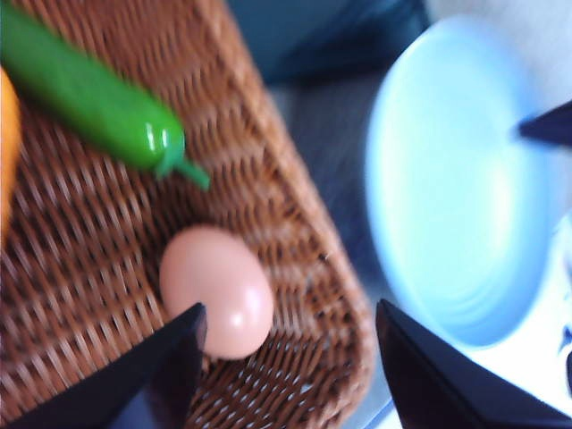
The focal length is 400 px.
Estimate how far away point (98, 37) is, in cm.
19.6
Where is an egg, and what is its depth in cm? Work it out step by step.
Pixel: (209, 267)
Edge pixels: (170, 243), (265, 337)
Apparent size = √((265 − 170)² + (337 − 243)²) = 134 px
Physical size ≈ 5.7 cm
Depth = focal length × physical size / apparent size = 400 × 5.7 / 134 = 17.0 cm
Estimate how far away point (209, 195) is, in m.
0.20
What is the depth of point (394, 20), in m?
0.32
